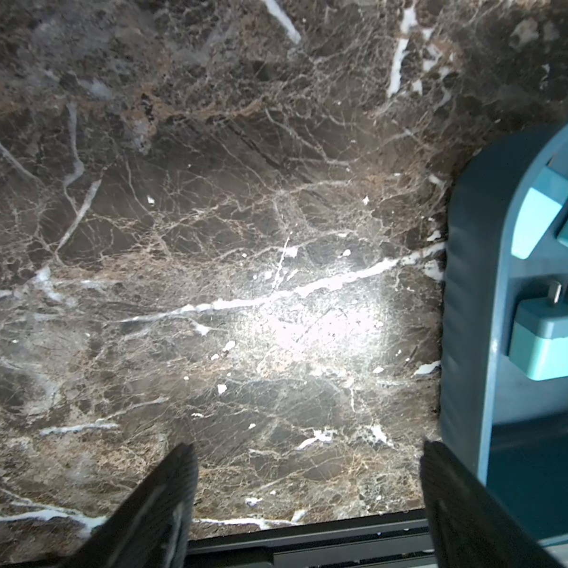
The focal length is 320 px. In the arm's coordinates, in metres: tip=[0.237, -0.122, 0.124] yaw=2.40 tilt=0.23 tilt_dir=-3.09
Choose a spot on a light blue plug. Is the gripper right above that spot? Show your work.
Light blue plug: at (556, 328)
Spot straight below the gripper: (277, 307)
Gap right in the picture: about 0.169 m
Gap up in the picture: about -0.011 m
Picture right, in the arm's axes = (cos(yaw), sin(yaw)) = (cos(2.40), sin(2.40)) = (-0.737, 0.675)
Picture up, in the arm's axes = (-sin(yaw), cos(yaw)) = (-0.675, -0.737)
Move = gap right * picture right + gap up * picture up = 0.169 * (-0.737, 0.675) + (-0.011) * (-0.675, -0.737) = (-0.117, 0.122) m
Goal = tip + move = (0.237, -0.122) + (-0.117, 0.122) = (0.120, 0.000) m
Length of the move = sqrt((-0.117)^2 + 0.122^2) = 0.169 m
Lined up (within 0.02 m)? 0.169 >= 0.02, so no
